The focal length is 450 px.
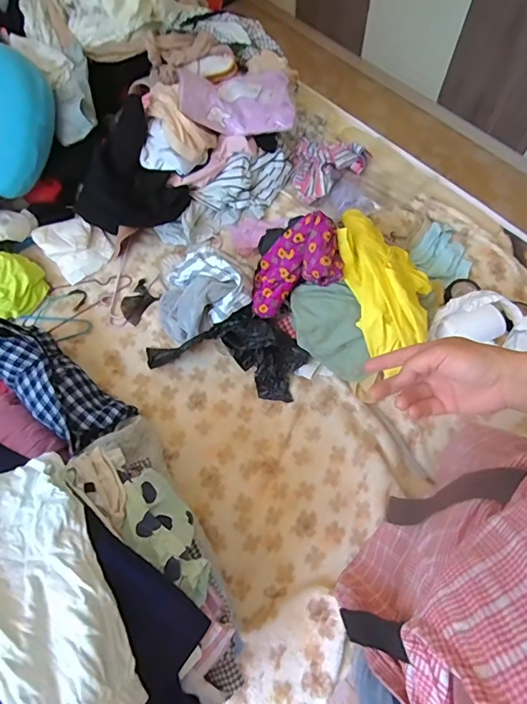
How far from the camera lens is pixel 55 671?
436 mm

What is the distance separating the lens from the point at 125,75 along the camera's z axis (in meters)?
0.99

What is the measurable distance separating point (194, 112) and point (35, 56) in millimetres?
345

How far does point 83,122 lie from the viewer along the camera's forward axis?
90.2cm

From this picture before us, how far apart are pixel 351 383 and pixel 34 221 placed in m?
0.74

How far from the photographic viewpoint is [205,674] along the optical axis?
547mm

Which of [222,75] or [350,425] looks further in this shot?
[222,75]

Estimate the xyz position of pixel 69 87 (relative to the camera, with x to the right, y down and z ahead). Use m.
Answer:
(-0.385, -0.524, 0.893)

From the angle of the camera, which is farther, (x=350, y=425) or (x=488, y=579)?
(x=350, y=425)

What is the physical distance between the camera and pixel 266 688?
26.04 inches

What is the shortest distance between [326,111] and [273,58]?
0.591ft

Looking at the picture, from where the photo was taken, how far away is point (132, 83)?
99.9 cm

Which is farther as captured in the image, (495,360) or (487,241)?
(487,241)

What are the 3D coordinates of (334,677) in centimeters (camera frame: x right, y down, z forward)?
(10.3, 47.2, 65.2)

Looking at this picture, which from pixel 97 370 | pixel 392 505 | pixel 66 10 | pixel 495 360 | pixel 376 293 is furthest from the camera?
pixel 66 10

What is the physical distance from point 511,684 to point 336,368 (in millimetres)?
633

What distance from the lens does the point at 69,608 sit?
1.498 feet

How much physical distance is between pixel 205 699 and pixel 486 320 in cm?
72.7

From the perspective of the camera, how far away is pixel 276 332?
808 mm

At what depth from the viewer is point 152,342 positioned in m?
0.88

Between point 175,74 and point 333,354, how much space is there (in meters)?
0.70

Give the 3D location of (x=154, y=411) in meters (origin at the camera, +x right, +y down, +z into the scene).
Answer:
(-0.201, 0.109, 0.829)

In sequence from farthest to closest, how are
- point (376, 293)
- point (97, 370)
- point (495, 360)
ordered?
point (97, 370) → point (376, 293) → point (495, 360)
